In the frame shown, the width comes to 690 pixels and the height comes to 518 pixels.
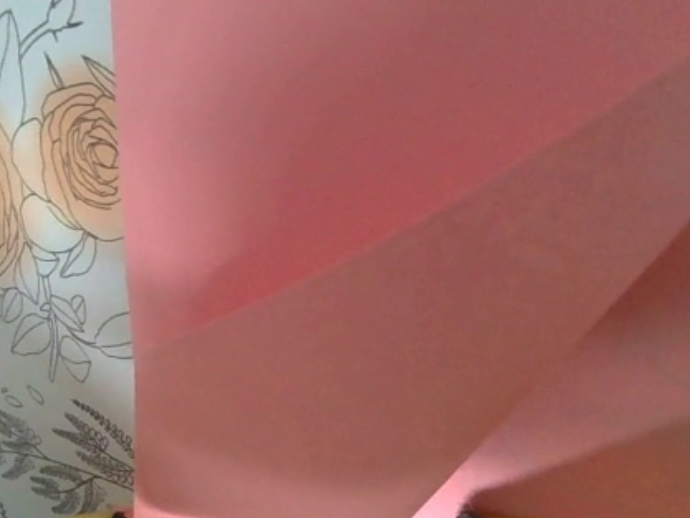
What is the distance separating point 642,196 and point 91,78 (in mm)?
79

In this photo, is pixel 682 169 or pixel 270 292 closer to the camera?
pixel 682 169

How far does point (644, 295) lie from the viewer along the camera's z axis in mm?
70

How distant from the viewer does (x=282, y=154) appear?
0.274 ft

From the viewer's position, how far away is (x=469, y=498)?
0.088 m

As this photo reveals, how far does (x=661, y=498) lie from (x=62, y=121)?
102 millimetres

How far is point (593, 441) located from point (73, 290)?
91mm

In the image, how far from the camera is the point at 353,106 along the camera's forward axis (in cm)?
7.7

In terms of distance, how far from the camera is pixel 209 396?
0.305 feet

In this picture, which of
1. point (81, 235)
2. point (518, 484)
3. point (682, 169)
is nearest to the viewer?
point (682, 169)

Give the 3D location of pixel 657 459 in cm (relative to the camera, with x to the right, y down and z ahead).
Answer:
(3.5, 2.3, 7.4)

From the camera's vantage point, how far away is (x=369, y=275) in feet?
0.261

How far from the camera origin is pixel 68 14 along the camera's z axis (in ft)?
0.319

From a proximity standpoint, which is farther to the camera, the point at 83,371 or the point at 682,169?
the point at 83,371

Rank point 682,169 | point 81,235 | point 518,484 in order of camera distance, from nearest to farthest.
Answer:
point 682,169 < point 518,484 < point 81,235

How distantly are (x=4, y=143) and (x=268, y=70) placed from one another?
0.062m

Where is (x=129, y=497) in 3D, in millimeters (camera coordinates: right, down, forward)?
(-45, 50, 129)

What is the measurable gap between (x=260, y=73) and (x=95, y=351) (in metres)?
0.067

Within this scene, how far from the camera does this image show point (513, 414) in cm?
8.1

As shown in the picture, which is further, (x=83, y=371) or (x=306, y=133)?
(x=83, y=371)

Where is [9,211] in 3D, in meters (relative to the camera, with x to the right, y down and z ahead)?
(-0.064, -0.009, 0.120)

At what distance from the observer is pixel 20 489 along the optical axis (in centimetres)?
15.3
